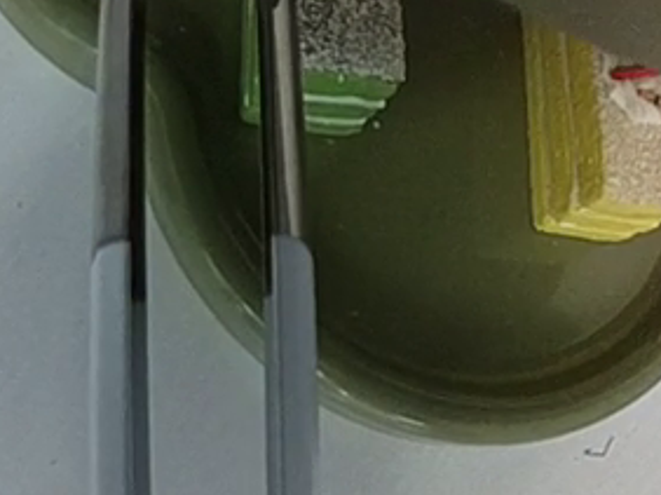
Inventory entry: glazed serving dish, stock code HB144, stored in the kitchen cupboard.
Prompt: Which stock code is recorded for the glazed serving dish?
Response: The recorded stock code is HB144.

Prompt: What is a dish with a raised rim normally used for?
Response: Holding or serving food.

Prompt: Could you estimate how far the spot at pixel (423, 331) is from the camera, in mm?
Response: 181 mm.

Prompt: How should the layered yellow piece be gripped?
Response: It should be gripped gently by its sides, so that its layers and topping are not disturbed.

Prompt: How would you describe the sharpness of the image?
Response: Somewhat soft and grainy.

